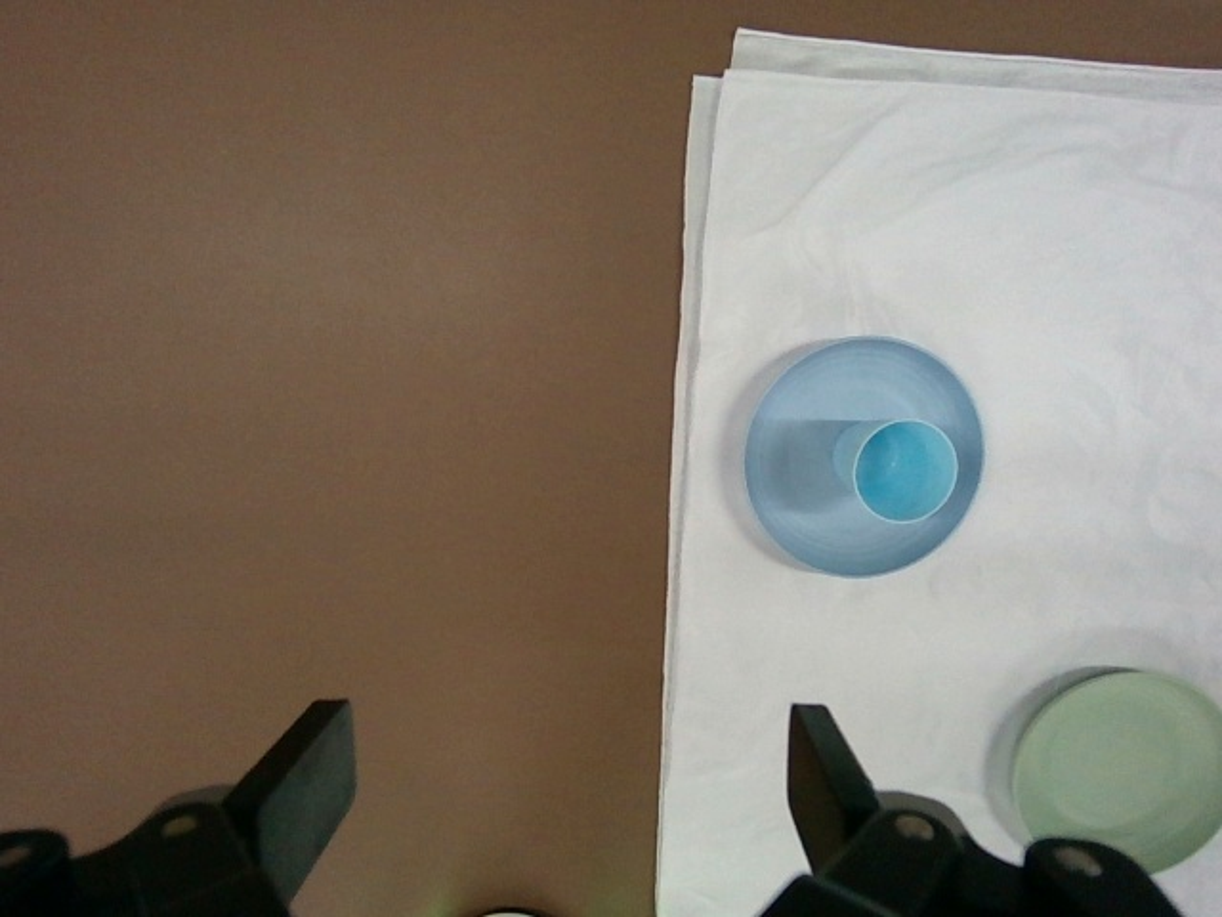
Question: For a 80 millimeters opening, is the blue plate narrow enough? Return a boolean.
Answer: False

